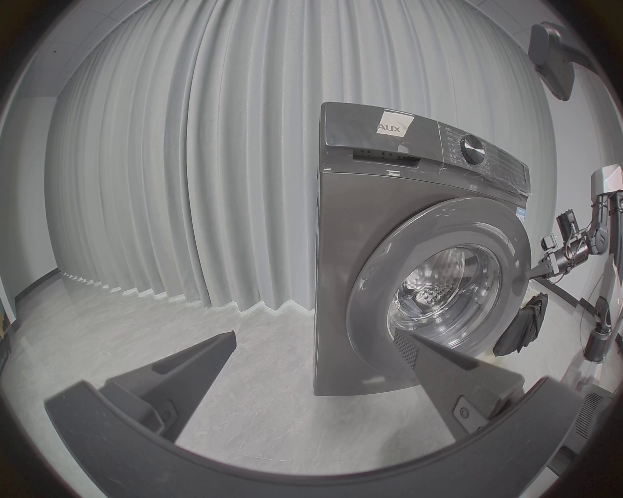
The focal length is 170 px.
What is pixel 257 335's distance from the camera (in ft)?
2.589

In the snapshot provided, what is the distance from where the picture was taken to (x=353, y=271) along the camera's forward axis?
31.9cm

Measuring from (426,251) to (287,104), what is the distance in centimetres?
84.4

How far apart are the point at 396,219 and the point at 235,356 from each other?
2.741 feet

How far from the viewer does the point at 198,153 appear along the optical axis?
66.8 cm

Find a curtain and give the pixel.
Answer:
[162,163]

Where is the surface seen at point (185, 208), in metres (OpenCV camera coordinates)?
(-0.640, -0.207, 0.728)

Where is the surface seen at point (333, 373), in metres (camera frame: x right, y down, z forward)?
(0.067, 0.372, 0.433)

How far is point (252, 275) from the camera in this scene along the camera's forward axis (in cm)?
94.2

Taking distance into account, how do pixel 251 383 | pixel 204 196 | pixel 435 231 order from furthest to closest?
pixel 204 196, pixel 251 383, pixel 435 231

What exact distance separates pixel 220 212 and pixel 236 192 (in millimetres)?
131

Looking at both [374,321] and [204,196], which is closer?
[374,321]

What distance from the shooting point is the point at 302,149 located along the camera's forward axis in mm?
705

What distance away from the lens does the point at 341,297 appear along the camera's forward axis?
338 millimetres

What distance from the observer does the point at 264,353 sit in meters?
0.686

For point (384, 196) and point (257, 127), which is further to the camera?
point (257, 127)

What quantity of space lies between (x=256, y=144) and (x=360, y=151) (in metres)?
0.639

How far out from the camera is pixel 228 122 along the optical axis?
63.3cm
